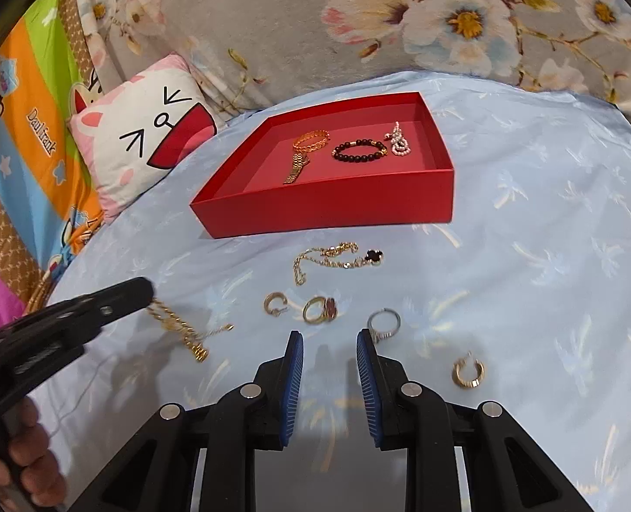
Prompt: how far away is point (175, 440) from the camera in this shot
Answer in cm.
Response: 5.2

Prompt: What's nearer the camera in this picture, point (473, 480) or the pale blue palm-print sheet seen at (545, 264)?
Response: point (473, 480)

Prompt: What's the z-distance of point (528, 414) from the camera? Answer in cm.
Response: 8.9

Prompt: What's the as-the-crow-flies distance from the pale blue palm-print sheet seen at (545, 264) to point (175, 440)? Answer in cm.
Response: 23.0

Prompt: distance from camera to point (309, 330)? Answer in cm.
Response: 17.2

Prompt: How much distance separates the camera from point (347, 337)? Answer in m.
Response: 0.160

